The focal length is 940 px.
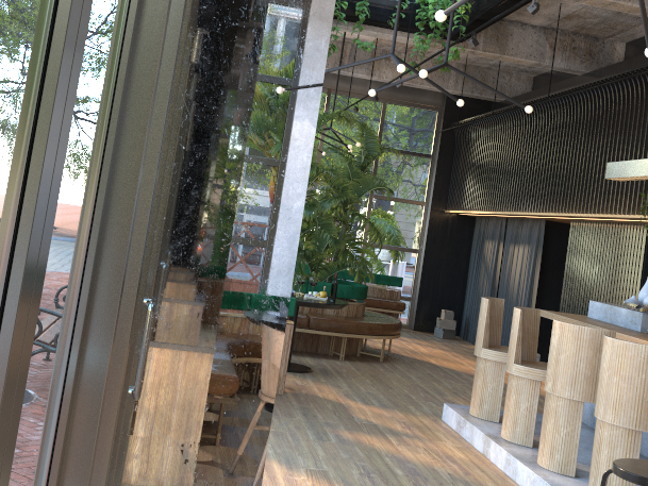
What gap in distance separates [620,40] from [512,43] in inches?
57.8

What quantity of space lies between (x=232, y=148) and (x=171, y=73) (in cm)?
25

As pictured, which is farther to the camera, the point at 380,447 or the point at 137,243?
the point at 380,447

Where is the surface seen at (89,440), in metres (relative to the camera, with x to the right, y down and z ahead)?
(-0.38, 0.32, 1.62)

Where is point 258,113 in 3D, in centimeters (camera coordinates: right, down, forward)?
(-17, -34, 243)

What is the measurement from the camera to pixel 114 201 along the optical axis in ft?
5.28

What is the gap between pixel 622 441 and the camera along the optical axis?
544cm

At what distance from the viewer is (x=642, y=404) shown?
17.6 ft

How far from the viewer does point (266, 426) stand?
8.09 ft

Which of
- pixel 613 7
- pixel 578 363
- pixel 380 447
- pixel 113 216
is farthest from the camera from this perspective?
pixel 613 7

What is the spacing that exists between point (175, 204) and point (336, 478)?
3.91 meters

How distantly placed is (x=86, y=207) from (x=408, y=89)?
14727 mm

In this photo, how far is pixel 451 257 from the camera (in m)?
15.9

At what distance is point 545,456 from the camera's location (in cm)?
635

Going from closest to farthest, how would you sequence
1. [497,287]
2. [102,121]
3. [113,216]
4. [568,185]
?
1. [102,121]
2. [113,216]
3. [568,185]
4. [497,287]

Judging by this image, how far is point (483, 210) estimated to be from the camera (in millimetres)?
13855

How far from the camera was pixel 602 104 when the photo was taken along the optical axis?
10.1m

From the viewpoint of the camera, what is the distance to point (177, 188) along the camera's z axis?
7.90 feet

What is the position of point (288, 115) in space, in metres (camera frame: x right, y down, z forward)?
(-0.09, -0.33, 2.44)

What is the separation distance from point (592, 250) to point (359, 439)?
5.17 metres

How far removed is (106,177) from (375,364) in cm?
986

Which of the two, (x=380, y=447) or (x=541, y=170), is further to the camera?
(x=541, y=170)
